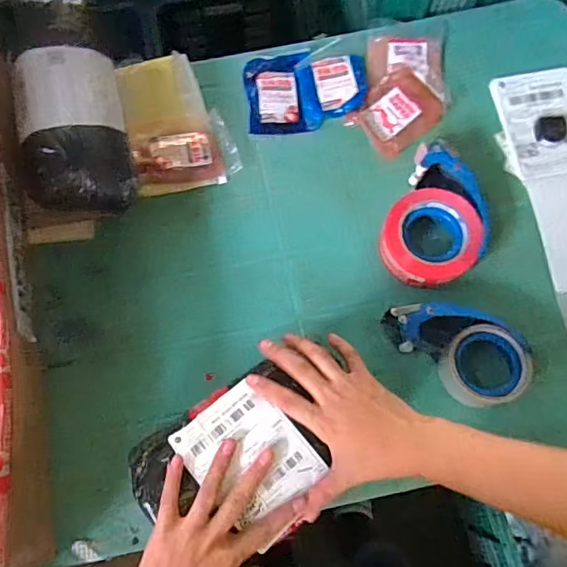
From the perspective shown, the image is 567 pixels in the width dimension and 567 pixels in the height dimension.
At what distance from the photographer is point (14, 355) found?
467 mm

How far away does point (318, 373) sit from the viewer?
0.477m

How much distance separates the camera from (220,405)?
496mm

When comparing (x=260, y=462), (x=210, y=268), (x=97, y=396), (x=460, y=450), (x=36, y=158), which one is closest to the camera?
(x=460, y=450)

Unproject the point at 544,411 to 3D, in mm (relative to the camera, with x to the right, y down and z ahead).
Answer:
(295, 146, 606)

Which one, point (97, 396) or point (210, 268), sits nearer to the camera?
point (97, 396)

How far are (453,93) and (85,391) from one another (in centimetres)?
60.8

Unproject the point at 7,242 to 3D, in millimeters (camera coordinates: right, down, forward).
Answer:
(-290, -42, 517)

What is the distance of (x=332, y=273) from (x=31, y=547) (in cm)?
44.1

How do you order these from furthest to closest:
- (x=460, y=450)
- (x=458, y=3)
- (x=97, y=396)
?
(x=458, y=3)
(x=97, y=396)
(x=460, y=450)

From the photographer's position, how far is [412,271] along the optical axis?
2.022 feet

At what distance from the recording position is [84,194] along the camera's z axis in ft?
1.788

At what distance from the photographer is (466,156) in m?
0.684

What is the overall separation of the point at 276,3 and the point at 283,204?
895 millimetres

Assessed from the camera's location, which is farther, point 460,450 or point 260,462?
point 260,462

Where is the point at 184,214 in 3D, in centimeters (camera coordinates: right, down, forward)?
(-13.1, -8.9, 66.3)

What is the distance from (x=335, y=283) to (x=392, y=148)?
0.637ft

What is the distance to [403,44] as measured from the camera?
2.337 ft

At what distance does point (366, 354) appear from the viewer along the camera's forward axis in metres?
0.617

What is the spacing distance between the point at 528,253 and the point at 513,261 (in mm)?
19

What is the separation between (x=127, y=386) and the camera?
590 millimetres

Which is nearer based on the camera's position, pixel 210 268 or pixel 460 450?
pixel 460 450

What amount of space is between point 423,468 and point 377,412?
57mm
